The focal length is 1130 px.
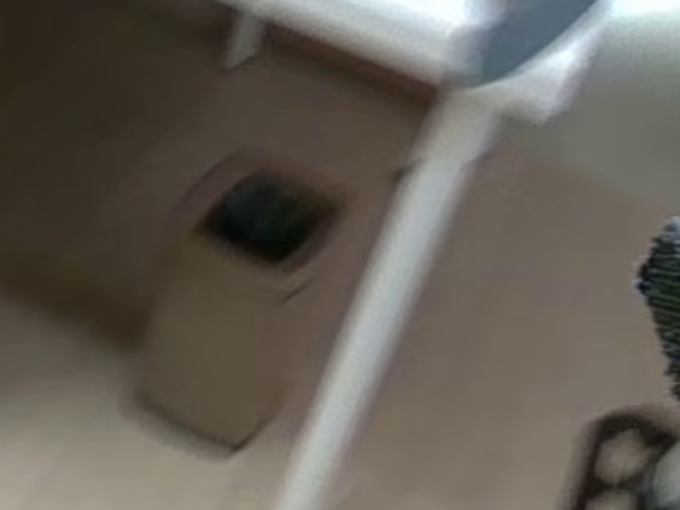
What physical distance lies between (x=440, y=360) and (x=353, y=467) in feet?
0.86

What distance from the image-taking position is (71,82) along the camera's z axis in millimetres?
1855

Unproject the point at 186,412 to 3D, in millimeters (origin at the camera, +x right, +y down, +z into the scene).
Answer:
(-189, 193, 1327)

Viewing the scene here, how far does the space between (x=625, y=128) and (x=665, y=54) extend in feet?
1.38

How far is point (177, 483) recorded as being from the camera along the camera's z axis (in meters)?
1.29

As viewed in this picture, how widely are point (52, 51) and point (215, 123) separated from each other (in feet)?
1.05

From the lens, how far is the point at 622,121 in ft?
7.58

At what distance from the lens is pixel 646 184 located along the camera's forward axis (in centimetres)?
215.3

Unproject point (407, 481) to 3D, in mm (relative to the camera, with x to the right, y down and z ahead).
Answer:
(79, 288, 1411)

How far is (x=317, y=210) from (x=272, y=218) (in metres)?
0.05

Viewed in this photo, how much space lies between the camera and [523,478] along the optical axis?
58.45 inches

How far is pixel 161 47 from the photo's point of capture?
2010 millimetres

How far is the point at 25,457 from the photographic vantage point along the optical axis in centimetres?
125.2

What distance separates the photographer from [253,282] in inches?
46.69

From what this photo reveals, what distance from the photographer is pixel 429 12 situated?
2.481ft

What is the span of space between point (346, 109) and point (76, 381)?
2.855 feet

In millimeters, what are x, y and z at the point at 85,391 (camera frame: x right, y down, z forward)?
(-318, 172, 1351)
